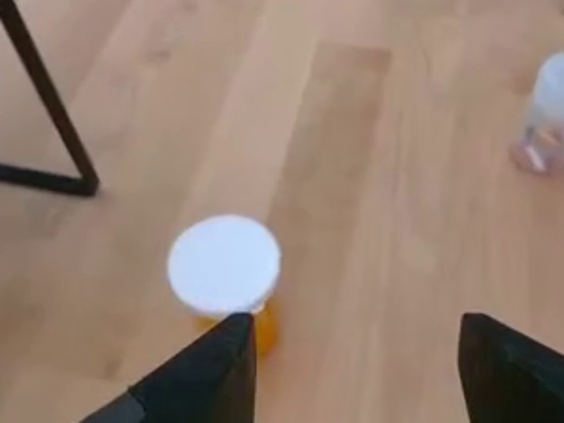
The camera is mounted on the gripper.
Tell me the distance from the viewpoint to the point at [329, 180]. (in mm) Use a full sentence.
In this image, the depth of the point at [329, 180] is roughly 345 millimetres.
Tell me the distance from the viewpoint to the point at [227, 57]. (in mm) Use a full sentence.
In this image, the depth of the point at [227, 57] is roughly 405 millimetres.
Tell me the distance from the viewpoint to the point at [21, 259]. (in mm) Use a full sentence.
In this image, the depth of the point at [21, 259] is roughly 323 millimetres.
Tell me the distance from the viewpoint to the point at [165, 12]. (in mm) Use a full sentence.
In this image, the depth of the point at [165, 12] is roughly 433 millimetres.
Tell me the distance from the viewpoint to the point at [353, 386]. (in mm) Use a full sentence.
In this image, the depth of the point at [353, 386] is roughly 278 millimetres.
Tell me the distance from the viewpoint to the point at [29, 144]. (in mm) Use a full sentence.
In this image, the depth of the point at [29, 144] is roughly 368 millimetres.
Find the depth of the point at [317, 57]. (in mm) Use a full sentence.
The camera is separated from the point at [317, 57] by 402 millimetres.
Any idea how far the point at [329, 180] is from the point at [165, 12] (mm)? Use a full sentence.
Taking depth into account, the point at [329, 180] and the point at [165, 12] are 184 millimetres apart.
